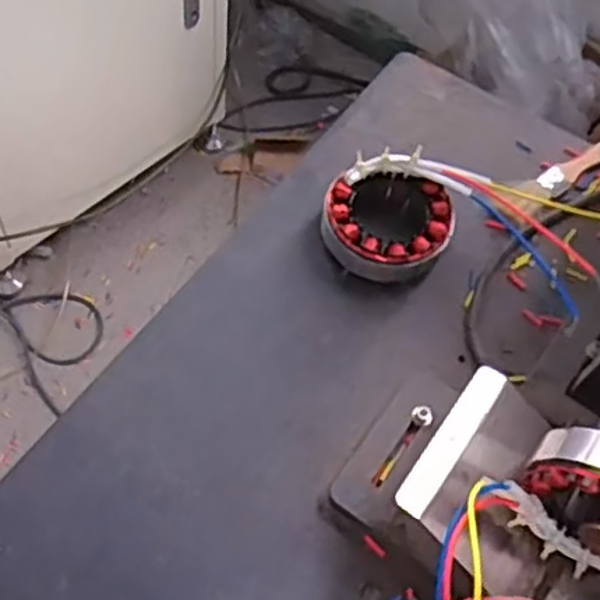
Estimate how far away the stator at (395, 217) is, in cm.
55.9
